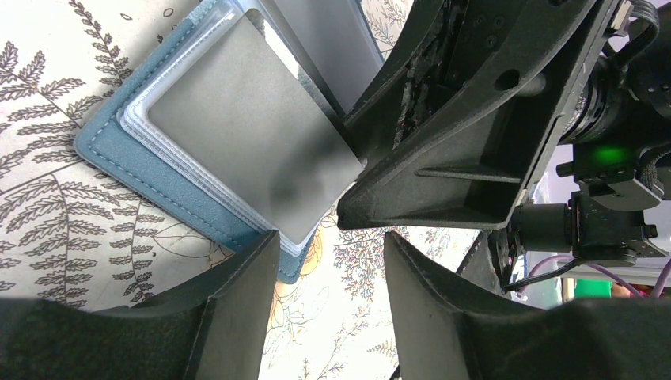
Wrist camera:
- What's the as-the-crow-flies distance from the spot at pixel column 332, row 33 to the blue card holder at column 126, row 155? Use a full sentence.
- A straight line from the spot at pixel column 332, row 33 to the blue card holder at column 126, row 155 would be 125 mm long.
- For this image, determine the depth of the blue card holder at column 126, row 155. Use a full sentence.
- The camera sees the blue card holder at column 126, row 155 at a depth of 106 mm.
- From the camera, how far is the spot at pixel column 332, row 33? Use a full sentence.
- The spot at pixel column 332, row 33 has a depth from the camera of 183 mm.
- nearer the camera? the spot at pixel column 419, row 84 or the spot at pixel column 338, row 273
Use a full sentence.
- Looking at the spot at pixel column 419, row 84 and the spot at pixel column 338, row 273, what sits nearer the lens is the spot at pixel column 419, row 84.
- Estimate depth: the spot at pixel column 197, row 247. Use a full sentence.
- From the viewpoint of this photo, the spot at pixel column 197, row 247 is 129 mm away.
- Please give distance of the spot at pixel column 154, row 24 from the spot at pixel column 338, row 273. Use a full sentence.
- The distance separating the spot at pixel column 154, row 24 and the spot at pixel column 338, row 273 is roughly 142 mm.
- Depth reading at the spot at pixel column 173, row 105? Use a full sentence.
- The distance from the camera to the spot at pixel column 173, row 105 comes out to 112 mm.
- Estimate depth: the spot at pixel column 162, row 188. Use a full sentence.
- The depth of the spot at pixel column 162, row 188 is 115 mm.
